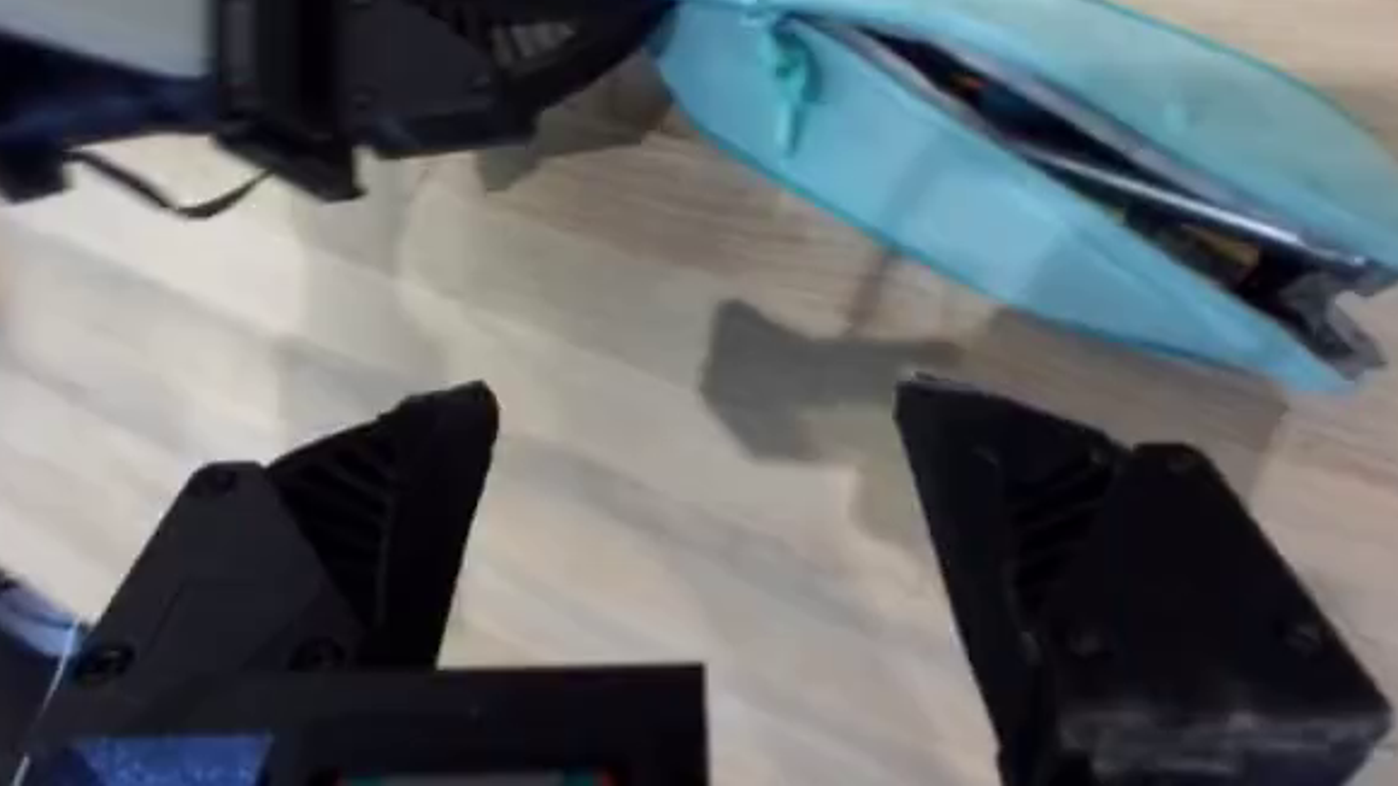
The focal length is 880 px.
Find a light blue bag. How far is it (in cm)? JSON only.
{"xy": [820, 13], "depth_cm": 21.6}
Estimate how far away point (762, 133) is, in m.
0.281
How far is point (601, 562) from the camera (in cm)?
37.4
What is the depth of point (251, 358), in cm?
43.9
